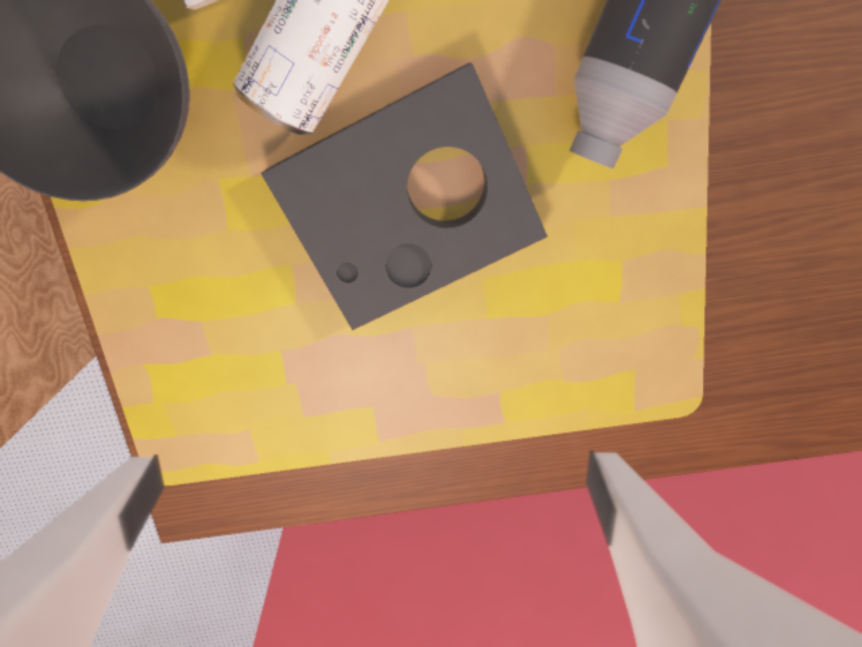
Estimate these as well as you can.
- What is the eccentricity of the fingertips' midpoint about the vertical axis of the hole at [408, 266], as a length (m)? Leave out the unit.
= 0.047
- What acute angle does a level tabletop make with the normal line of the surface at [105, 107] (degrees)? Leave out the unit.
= 90
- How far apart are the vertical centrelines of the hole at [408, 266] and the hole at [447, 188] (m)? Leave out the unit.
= 0.058
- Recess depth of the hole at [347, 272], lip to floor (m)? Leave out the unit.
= 0.004
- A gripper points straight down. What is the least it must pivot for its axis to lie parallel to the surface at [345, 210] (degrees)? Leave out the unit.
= 90
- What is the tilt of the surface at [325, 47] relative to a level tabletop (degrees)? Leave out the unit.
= 25
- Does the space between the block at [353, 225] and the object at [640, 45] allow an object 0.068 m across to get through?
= nope
